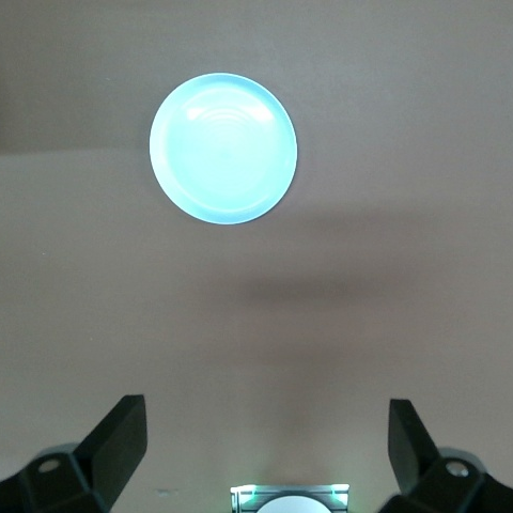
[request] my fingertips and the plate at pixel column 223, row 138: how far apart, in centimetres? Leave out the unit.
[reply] 43.3
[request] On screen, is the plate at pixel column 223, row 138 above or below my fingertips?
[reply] above
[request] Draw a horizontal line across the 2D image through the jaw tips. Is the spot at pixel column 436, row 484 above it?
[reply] no
